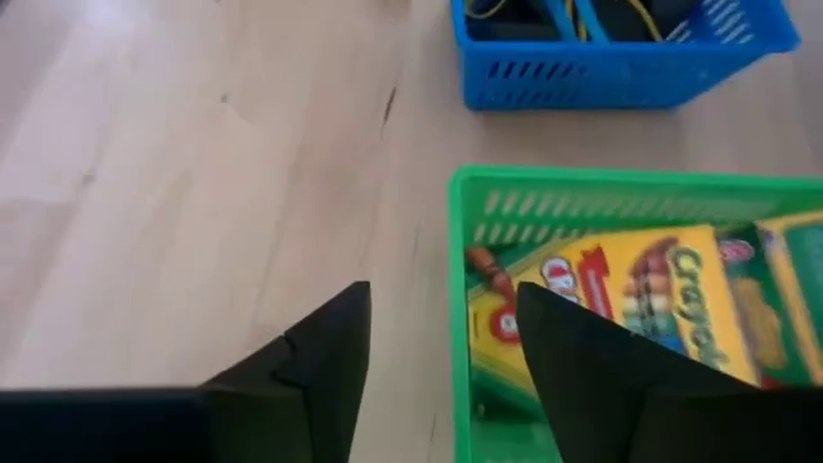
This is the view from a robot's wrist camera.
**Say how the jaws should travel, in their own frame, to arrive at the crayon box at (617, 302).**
The gripper should go 6.8 centimeters right, 2.6 centimeters down and 4.3 centimeters forward.

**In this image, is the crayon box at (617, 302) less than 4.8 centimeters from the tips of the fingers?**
No.

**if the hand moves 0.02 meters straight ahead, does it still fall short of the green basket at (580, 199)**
Yes.

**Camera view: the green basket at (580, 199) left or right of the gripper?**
Hmm, right.

